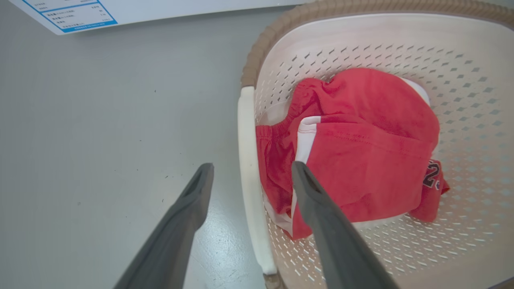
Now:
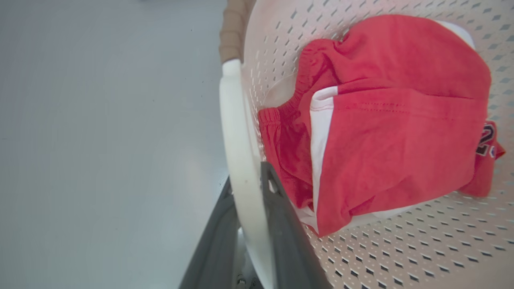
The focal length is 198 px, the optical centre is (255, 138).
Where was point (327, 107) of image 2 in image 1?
[311, 131]
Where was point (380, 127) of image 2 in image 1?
[349, 152]
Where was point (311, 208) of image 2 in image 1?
[289, 215]
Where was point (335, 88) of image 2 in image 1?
[319, 117]
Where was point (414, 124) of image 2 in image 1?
[375, 153]
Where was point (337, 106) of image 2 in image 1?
[319, 132]
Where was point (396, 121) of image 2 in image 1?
[361, 148]
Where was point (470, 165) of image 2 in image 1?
[417, 193]
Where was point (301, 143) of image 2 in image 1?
[287, 158]
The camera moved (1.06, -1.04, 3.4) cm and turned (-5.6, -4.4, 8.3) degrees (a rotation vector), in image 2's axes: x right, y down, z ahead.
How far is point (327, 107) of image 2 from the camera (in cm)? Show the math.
Match in image 1: (311, 131)
Lens distortion: small
Without the rotation = (311, 131) rotated by (5.6, 4.4, -8.3) degrees = (325, 102)
Parallax in y = 102 − 107 = -5 px, too small to triangulate
Depth by eye ≈ 15.5 cm
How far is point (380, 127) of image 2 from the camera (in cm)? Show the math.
Match in image 1: (349, 152)
Lens distortion: small
Without the rotation = (349, 152) rotated by (5.6, 4.4, -8.3) degrees = (368, 117)
Parallax in x = 368 − 380 = -12 px
Pixels from centre = 368 − 255 = 113 px
Depth = (focal length × move right − pixels from centre × move ahead) ÷ parallax = (198 × 1.06 − 113 × 3.4) ÷ (-12) = (209.88 − 384.2) ÷ (-12) = -174.32 ÷ (-12) = 14.5 cm
